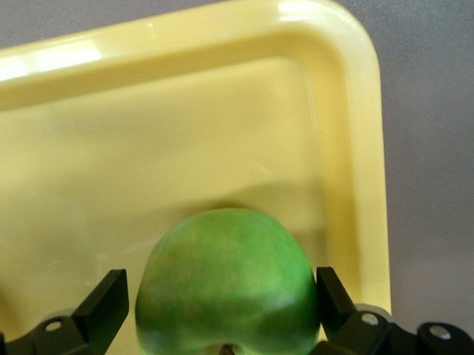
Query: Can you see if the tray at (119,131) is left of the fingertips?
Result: Yes.
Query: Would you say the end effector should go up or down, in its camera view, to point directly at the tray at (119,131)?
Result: It's up.
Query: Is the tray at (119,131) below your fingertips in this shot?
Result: No.
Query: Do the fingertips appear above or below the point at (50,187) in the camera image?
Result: The fingertips appear below the point at (50,187) in the camera image.
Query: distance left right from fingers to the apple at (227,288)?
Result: 0.2 inches right, approximately.
